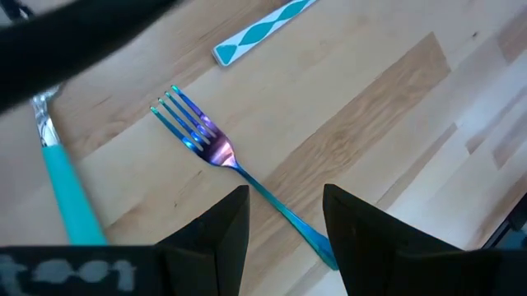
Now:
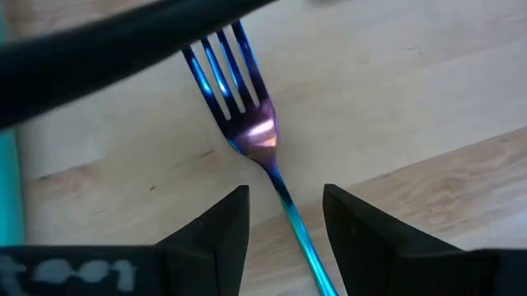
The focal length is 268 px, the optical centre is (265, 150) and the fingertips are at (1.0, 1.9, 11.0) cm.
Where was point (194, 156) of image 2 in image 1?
[192, 177]
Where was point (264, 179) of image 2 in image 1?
[235, 174]
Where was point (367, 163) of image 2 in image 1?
[288, 142]
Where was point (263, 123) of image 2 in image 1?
[223, 144]
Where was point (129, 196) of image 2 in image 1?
[164, 214]
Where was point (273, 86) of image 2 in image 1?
[219, 122]
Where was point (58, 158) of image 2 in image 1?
[117, 209]
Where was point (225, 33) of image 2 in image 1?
[176, 100]
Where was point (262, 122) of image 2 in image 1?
[222, 144]
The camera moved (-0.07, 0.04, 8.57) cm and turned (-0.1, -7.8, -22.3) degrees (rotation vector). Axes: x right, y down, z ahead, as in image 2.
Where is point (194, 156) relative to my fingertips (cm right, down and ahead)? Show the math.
In image 1: (192, 177)
Lens distortion: small, but the point shifts too little to triangulate reliably
Depth by eye ≈ 11.4 cm
Right of the camera = (x − centre x) × depth ÷ focal length = (194 − 265) × 11.4 ÷ 268 = -3.0 cm
Down from the camera = (y − centre y) × depth ÷ focal length = (156 − 150) × 11.4 ÷ 268 = 0.3 cm
From the fingertips = (right, down, depth) − fingertips = (-3.0, 0.3, 11.4) − (1.0, 1.9, 11.0) = (-4.0, -1.6, 0.4) cm
Between the fingers? maybe
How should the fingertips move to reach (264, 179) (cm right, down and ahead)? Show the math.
In image 1: (235, 174)
Lens distortion: small
With the camera's turn undone = (235, 174) rotated by (0.1, 7.8, 22.3) degrees = (264, 167)
Shift in y = 167 − 179 = -12 px
Pixels from centre = 167 − 150 = 17 px
Depth = (focal length × move down − pixels from centre × move ahead) ÷ shift = (268 × 0.04 − 17 × 8.57) ÷ (-12) = (10.72 − 145.69) ÷ (-12) = -134.97 ÷ (-12) = 11.2 cm
Right of the camera = (x − centre x) × depth ÷ focal length = (264 − 265) × 11.2 ÷ 268 = 0.0 cm
Down from the camera = (y − centre y) × depth ÷ focal length = (179 − 150) × 11.2 ÷ 268 = 1.2 cm
From the fingertips = (right, down, depth) − fingertips = (0.0, 1.2, 11.2) − (1.0, 1.9, 11.0) = (-1.0, -0.7, 0.2) cm
Between the fingers? yes
